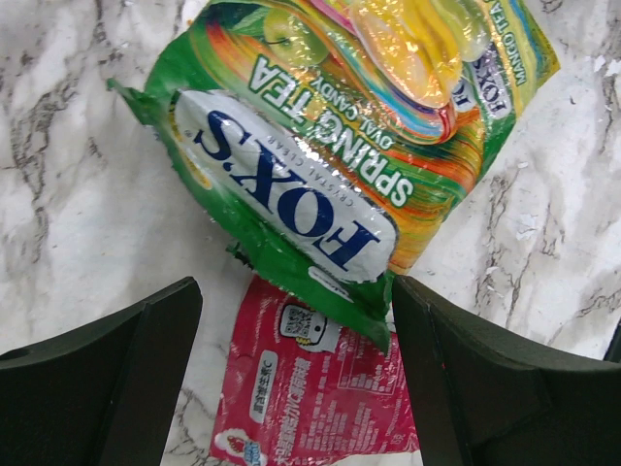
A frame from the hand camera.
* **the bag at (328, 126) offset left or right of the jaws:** 0.5 in to the right
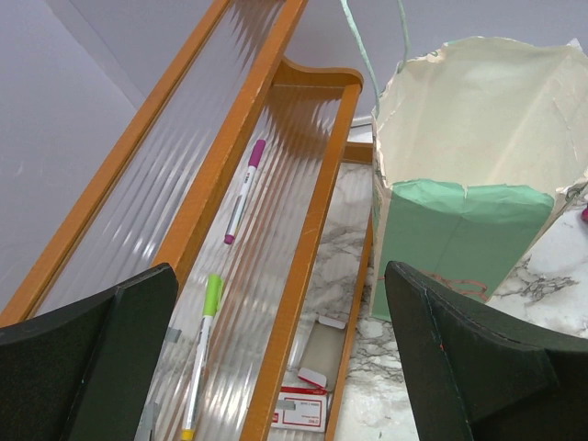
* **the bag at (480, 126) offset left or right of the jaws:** 8.5 in to the right
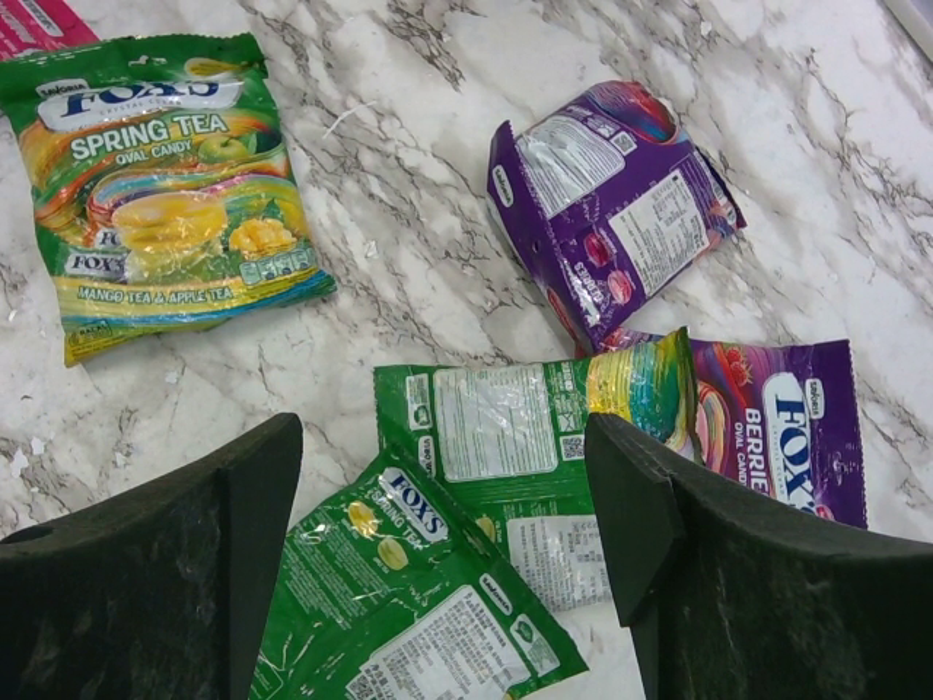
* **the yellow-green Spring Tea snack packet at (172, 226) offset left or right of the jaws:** 5.3 in to the left
